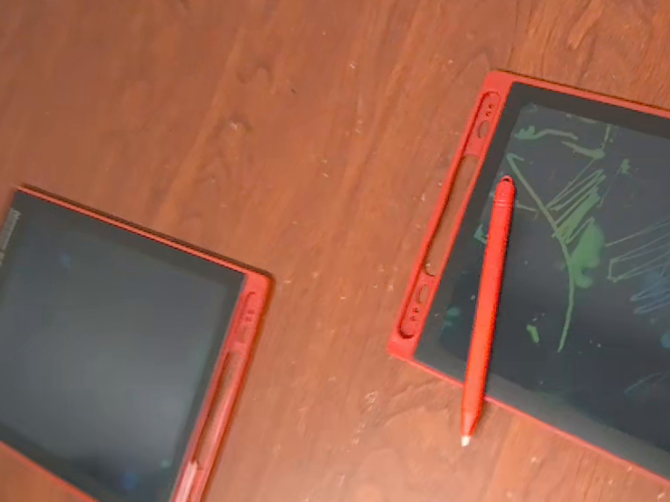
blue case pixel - Not in frame
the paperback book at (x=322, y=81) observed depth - No paperback book in view
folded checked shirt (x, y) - Not in the image
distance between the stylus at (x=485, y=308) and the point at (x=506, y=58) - 11.9 cm
